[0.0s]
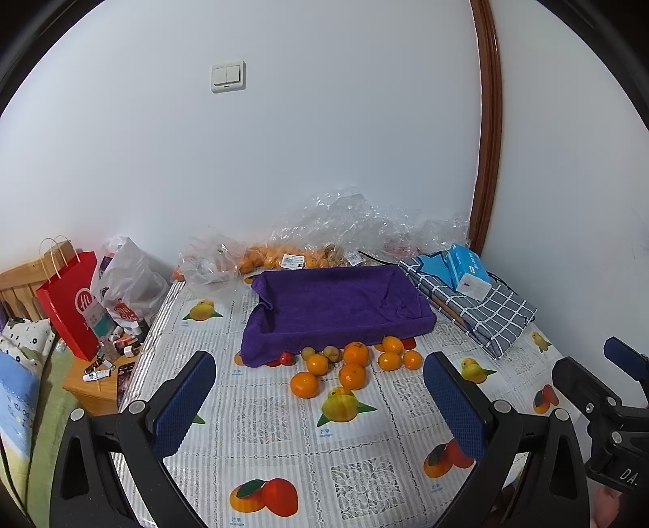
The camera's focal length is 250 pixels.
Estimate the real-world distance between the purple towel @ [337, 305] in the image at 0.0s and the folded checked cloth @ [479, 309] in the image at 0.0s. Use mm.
332 mm

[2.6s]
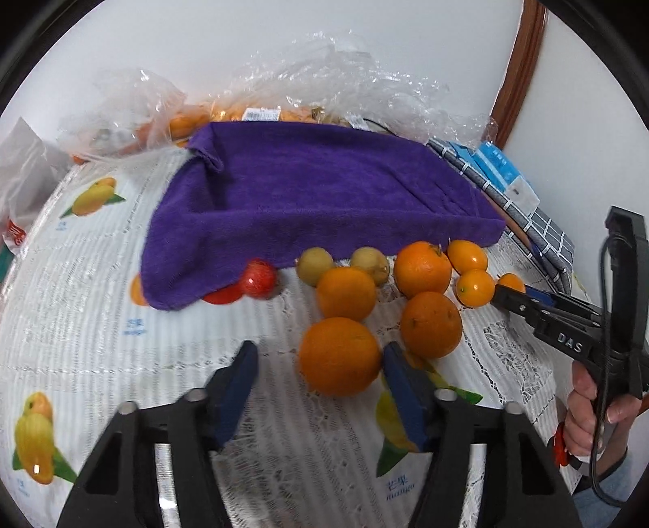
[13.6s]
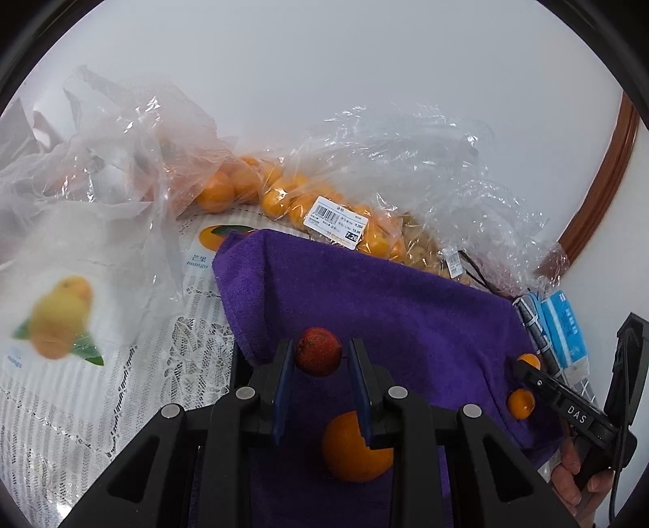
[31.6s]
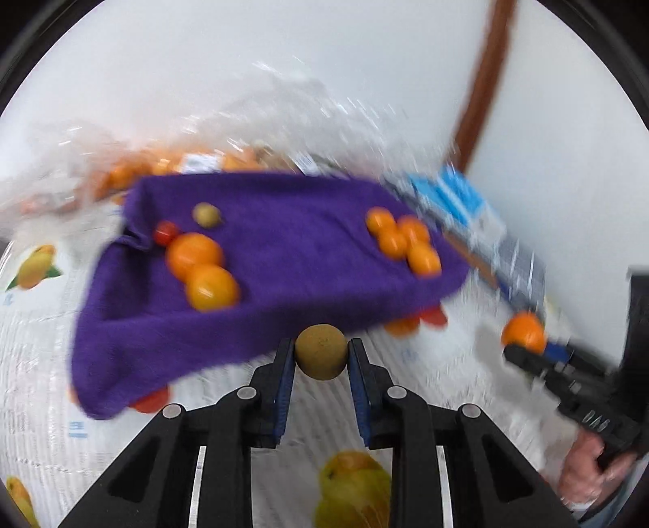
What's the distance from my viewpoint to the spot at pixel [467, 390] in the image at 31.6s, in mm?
167 mm

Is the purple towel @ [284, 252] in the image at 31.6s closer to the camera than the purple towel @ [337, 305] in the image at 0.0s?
Yes

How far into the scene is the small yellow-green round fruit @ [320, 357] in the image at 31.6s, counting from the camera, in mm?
107 mm

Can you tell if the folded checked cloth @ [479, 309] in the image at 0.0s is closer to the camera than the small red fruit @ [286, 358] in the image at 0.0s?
No

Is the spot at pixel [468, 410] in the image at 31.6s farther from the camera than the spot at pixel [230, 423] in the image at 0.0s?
No

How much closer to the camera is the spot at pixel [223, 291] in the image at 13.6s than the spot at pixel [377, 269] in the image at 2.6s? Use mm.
21 mm

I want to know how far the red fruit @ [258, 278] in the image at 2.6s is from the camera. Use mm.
138 mm

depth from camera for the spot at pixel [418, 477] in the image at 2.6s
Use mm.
93 mm

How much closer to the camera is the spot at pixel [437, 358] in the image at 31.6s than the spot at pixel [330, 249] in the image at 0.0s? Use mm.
479 mm

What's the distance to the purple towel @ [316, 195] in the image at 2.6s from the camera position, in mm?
223 mm

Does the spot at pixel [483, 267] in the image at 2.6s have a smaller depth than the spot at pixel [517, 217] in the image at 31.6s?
Yes

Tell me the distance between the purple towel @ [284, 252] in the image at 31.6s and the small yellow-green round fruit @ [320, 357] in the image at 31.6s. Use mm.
138 mm

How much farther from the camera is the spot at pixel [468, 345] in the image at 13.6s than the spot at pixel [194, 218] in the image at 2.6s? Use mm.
90 mm

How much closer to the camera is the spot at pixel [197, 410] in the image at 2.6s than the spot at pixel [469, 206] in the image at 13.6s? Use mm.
248 mm

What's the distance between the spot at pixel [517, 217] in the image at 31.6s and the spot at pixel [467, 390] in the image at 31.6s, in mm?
573 mm

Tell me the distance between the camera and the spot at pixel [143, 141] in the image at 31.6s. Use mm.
284 mm

